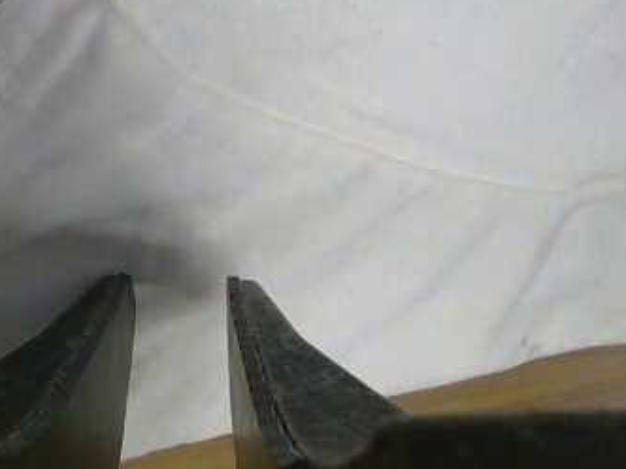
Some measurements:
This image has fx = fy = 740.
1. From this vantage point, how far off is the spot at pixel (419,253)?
19.4 cm
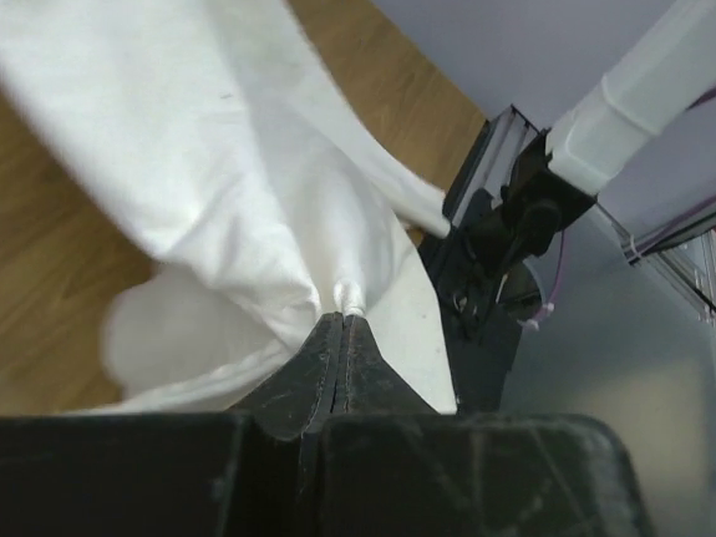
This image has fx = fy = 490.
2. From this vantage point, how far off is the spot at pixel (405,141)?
56.8 cm
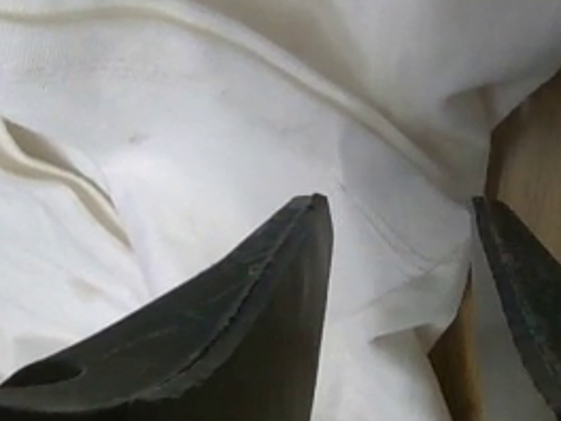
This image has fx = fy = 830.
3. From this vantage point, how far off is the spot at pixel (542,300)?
9.4 cm
